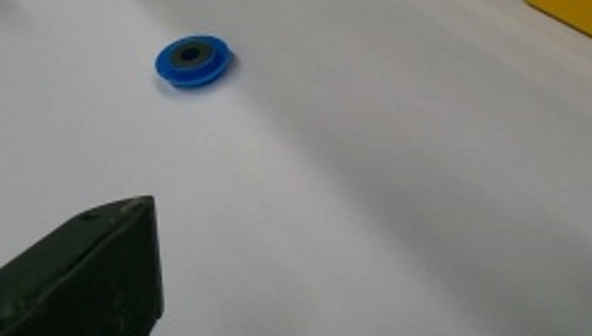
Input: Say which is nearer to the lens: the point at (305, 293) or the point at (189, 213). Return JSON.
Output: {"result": "point at (305, 293)"}
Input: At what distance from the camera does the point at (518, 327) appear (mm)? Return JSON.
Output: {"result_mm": 134}
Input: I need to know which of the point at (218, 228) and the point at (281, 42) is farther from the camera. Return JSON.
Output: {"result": "point at (281, 42)"}
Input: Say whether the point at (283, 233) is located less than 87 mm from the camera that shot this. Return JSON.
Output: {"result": false}
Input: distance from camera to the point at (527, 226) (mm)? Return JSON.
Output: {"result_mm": 153}
